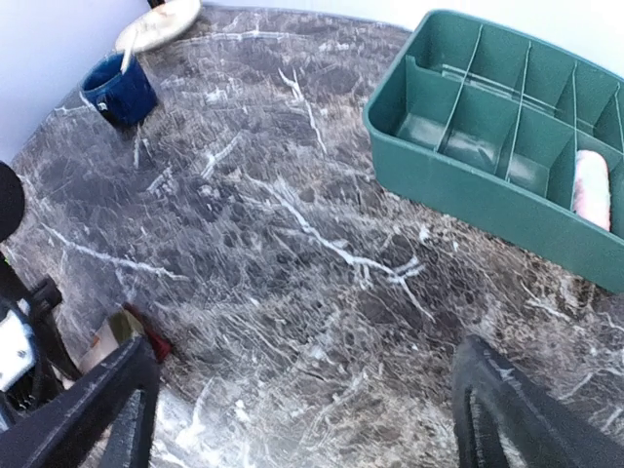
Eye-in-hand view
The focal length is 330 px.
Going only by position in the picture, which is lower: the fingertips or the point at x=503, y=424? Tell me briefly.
In the picture, the point at x=503, y=424 appears lower than the fingertips.
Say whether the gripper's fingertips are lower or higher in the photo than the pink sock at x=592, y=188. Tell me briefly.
In the photo, the gripper's fingertips appear lower than the pink sock at x=592, y=188.
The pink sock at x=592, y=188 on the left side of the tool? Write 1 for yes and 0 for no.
0
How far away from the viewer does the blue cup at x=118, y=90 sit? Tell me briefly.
Roughly 37 cm.
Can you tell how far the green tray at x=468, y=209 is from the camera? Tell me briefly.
Somewhere near 26 cm.
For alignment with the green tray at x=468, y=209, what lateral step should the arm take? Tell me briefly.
I'd say 14 cm right.
